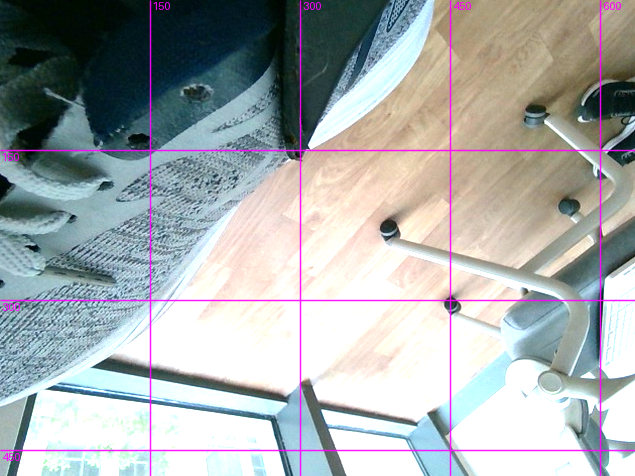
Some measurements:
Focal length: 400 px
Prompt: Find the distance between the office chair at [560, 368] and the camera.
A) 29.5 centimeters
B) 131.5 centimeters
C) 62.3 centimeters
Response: C)

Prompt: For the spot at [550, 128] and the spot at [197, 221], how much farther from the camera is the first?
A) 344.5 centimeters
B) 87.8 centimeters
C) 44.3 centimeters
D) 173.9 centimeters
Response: B)

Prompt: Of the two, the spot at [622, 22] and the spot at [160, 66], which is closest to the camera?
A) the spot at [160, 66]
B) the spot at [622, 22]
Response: A)

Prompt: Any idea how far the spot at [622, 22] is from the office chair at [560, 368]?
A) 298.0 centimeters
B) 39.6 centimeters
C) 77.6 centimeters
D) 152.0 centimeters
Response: C)

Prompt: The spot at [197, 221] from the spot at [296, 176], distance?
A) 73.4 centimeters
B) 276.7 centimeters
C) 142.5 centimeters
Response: A)

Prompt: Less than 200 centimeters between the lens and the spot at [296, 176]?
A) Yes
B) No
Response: A)

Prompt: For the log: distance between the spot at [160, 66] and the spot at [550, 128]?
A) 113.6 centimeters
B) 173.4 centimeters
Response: A)

